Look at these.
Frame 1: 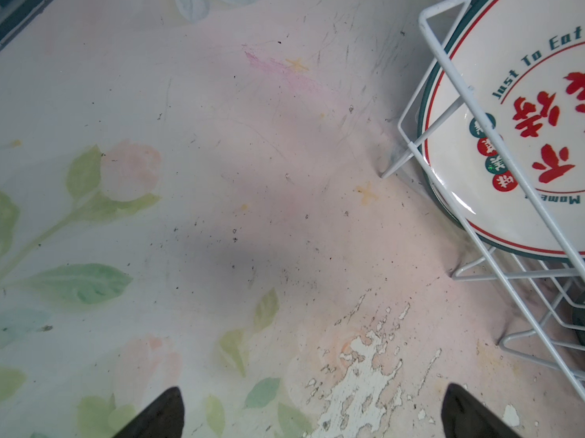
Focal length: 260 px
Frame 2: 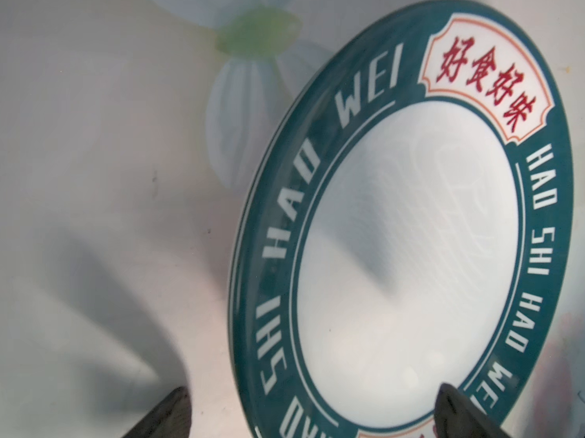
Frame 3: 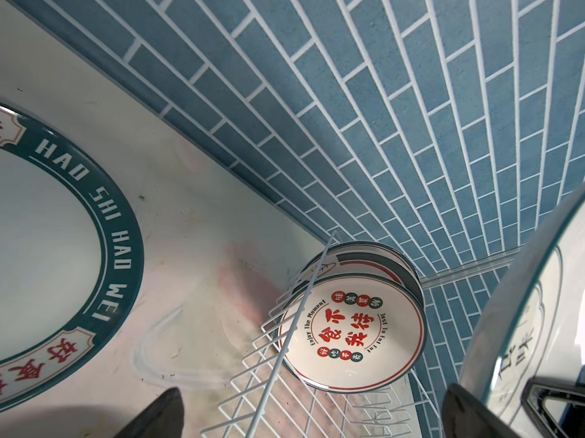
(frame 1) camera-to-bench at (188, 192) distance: 214mm
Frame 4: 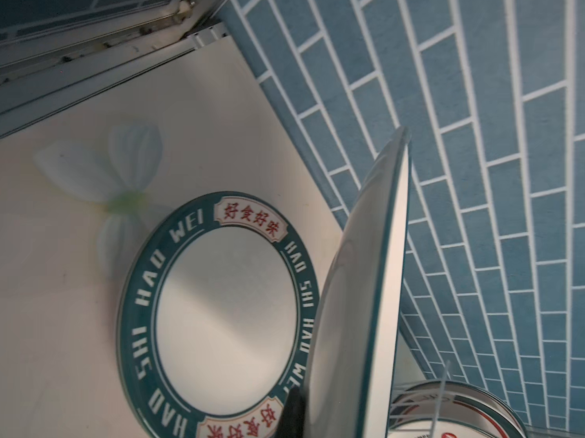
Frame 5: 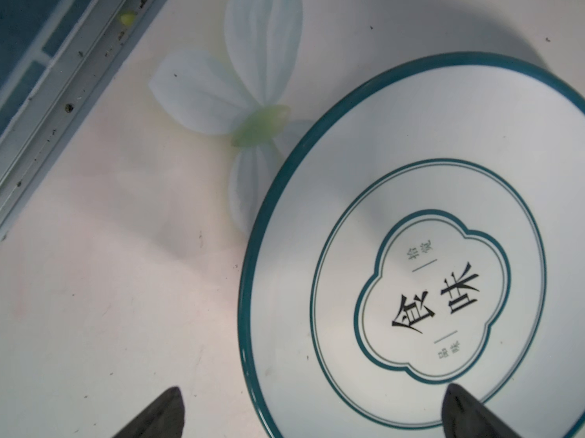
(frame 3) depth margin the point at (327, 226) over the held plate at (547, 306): 504mm
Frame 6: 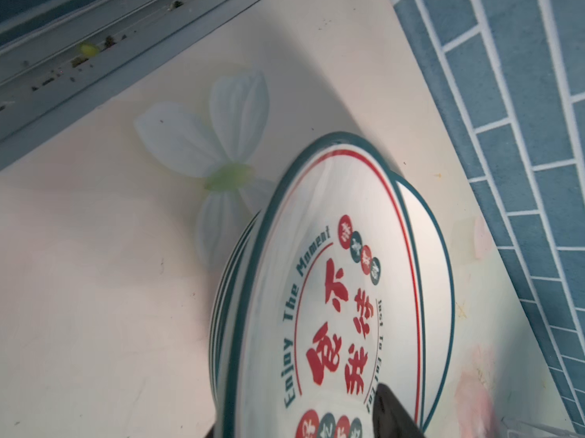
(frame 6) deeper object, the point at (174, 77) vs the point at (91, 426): the point at (174, 77)
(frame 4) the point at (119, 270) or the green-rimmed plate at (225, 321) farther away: the green-rimmed plate at (225, 321)
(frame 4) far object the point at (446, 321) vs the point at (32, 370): the point at (446, 321)
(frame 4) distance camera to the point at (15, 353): 141mm
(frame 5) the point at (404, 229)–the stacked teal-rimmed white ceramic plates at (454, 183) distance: 32mm
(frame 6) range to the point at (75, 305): 124mm
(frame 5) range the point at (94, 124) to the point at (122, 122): 11mm
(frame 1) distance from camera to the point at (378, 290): 221mm
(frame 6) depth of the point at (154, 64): 151mm
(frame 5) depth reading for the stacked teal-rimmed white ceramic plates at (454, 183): 123mm
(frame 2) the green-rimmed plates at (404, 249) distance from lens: 120mm
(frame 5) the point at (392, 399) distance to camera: 125mm
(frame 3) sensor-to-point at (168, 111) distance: 410mm
